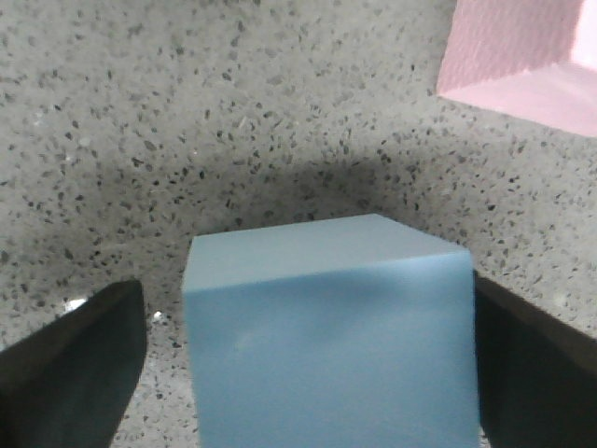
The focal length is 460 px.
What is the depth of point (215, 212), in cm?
14.7
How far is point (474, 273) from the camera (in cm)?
10.3
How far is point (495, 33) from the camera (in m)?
0.126
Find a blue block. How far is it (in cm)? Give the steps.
Location: (330, 327)
Endpoints: (187, 331), (473, 331)
Span in the image = 473 - 187 = 286 px
Actual span ≈ 6.0 cm
Depth = focal length × actual span / span in the image = 460 × 6.0 / 286 = 9.7 cm
